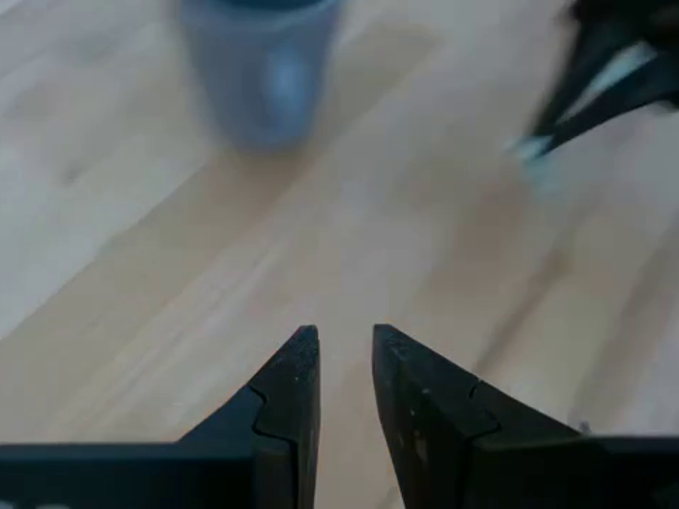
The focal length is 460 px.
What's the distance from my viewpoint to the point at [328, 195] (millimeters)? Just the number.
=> 270
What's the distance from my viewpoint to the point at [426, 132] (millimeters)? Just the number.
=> 299
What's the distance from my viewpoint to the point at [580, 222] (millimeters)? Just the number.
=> 287
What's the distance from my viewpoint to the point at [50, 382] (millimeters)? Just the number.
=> 206
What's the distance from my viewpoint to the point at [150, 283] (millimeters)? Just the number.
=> 233
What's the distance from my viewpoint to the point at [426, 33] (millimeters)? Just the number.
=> 337
